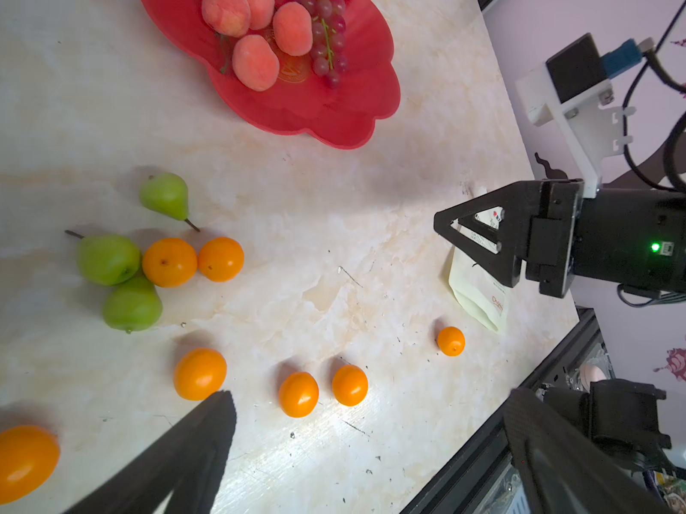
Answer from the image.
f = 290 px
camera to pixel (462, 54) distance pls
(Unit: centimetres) 52.2 cm
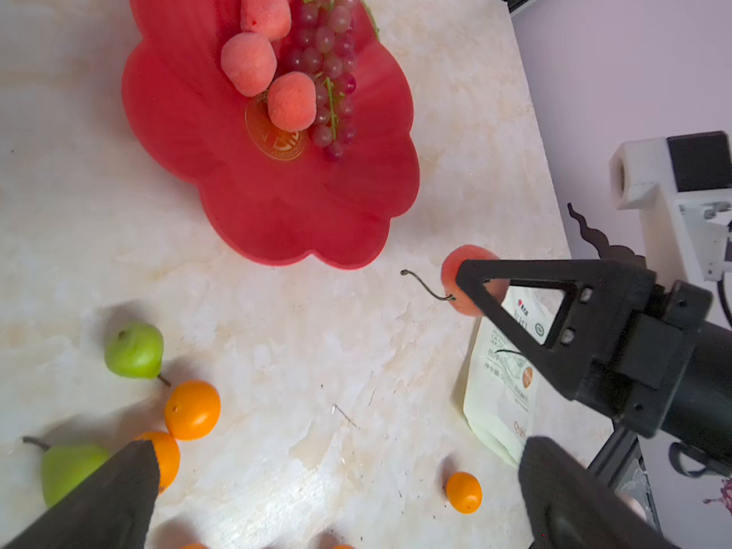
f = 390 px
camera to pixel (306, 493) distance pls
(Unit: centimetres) 30.1 cm
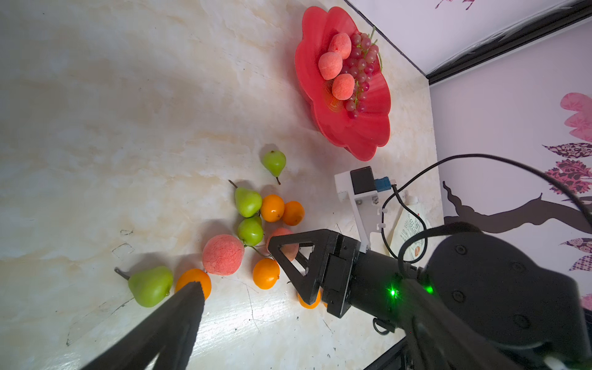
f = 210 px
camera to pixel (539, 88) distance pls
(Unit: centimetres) 58.9 cm
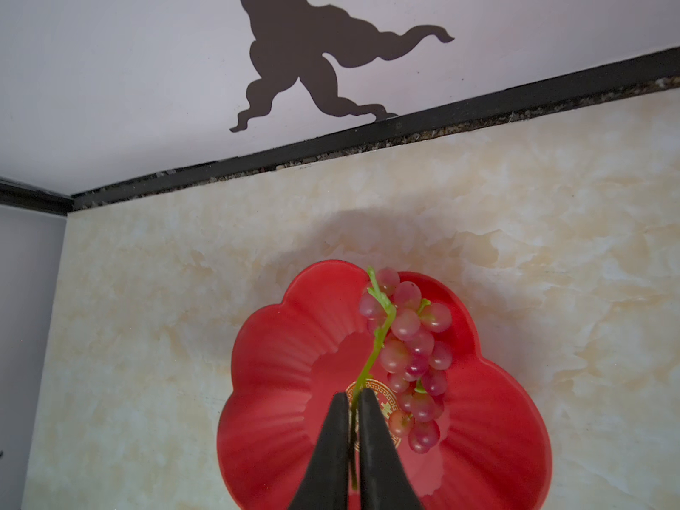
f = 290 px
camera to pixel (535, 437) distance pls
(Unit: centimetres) 16.6 cm
